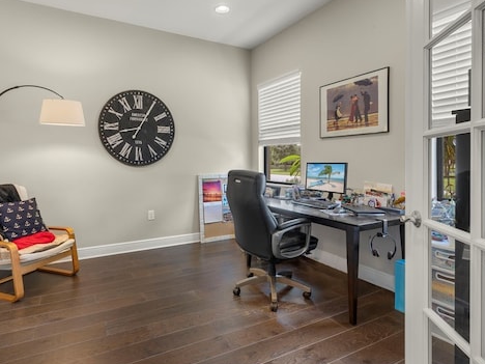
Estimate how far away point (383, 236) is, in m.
2.201
